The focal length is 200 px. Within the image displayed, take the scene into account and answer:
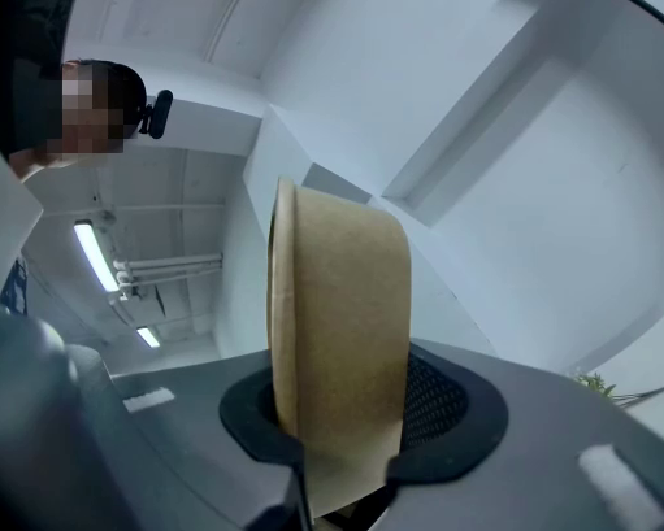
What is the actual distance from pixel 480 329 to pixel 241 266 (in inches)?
71.47

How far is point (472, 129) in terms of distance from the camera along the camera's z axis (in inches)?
15.45

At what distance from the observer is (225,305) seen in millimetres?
2544

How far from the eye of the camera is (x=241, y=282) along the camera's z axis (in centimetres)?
182.0

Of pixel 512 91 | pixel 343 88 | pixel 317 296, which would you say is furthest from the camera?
pixel 343 88

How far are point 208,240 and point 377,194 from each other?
2598 mm

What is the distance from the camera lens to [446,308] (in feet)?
1.45

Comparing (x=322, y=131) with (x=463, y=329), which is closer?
(x=463, y=329)

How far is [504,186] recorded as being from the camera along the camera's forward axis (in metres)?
0.37

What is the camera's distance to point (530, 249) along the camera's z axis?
13.99 inches

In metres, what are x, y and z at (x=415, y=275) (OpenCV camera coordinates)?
(0.219, 0.031, 0.490)

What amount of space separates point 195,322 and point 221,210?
3058 millimetres

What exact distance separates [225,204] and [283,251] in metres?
2.33

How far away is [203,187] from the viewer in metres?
1.82

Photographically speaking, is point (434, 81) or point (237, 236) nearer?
point (434, 81)

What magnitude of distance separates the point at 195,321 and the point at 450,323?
4.82 meters

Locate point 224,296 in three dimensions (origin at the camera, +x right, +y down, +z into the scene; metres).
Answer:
(-1.424, 0.429, 2.495)

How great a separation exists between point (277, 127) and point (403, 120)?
0.47 metres

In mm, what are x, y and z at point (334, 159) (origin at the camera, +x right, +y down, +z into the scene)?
(1, -341, 574)

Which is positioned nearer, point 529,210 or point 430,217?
point 529,210

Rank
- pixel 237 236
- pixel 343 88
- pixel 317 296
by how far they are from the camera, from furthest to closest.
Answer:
1. pixel 237 236
2. pixel 343 88
3. pixel 317 296

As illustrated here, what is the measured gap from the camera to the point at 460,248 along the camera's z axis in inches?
19.65

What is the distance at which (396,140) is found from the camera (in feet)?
1.56
